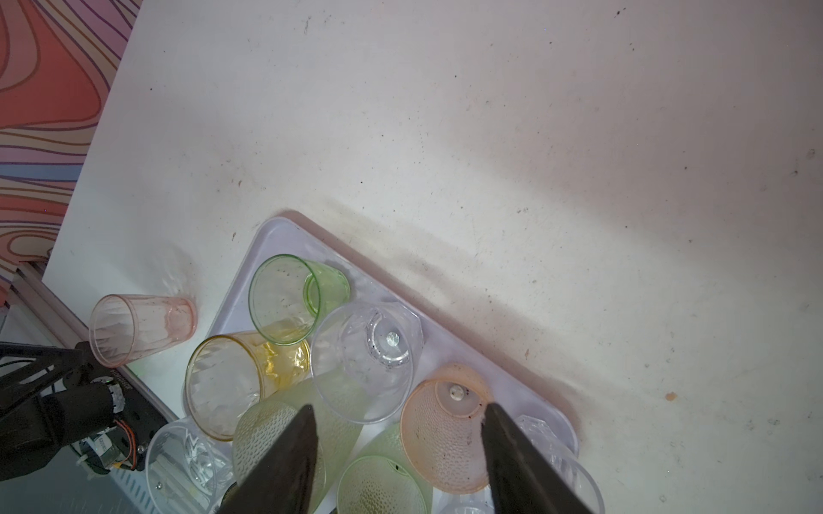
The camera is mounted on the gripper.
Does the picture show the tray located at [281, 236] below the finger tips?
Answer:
No.
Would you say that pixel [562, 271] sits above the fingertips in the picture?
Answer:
Yes.
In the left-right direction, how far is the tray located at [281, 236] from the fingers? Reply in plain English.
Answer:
About 5.6 inches to the left, I think.
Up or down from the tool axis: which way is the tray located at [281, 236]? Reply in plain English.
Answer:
Move the gripper down.
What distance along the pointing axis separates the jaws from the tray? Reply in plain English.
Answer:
10.0 inches ahead.
